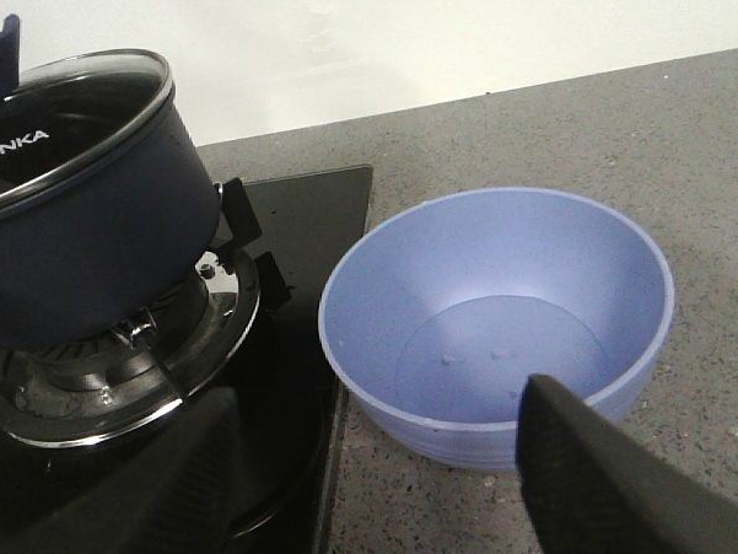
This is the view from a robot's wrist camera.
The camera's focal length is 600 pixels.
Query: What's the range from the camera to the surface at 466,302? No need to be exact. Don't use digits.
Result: thirty-three centimetres
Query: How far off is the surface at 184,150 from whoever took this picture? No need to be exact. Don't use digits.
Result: thirty-two centimetres
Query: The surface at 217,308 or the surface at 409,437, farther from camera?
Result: the surface at 217,308
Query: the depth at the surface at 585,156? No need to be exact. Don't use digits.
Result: forty-four centimetres
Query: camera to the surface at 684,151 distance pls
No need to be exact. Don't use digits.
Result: forty-one centimetres
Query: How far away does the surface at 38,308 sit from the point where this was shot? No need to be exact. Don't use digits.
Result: twenty-nine centimetres
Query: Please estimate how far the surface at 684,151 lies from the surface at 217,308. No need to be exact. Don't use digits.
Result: thirty-three centimetres
